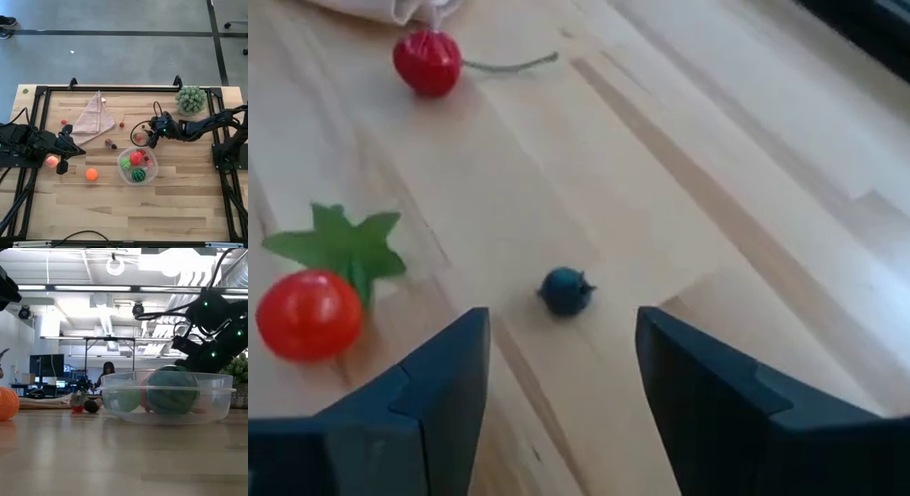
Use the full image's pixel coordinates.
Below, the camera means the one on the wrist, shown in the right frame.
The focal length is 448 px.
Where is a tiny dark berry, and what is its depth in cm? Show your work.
Pixel: (565, 291)
Edges: (548, 309), (584, 272)
Apparent size = sqrt((584 - 548)**2 + (309 - 272)**2) = 52 px
Actual size ~ 1.6 cm
Depth = focal length * actual size / apparent size = 448 * 1.6 / 52 = 13.8 cm
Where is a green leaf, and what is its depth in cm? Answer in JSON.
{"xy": [339, 245], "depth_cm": 13.8}
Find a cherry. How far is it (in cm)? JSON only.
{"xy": [427, 62], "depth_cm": 16.8}
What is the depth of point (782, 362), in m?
0.137
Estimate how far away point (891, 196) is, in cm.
17.5
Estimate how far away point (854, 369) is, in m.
0.138
